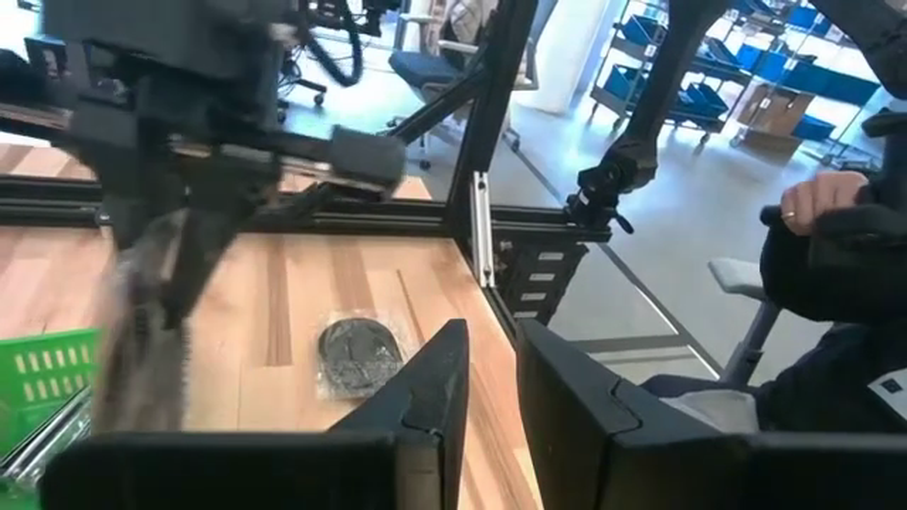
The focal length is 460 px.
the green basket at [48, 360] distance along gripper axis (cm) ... 18.1
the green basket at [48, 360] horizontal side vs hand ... left
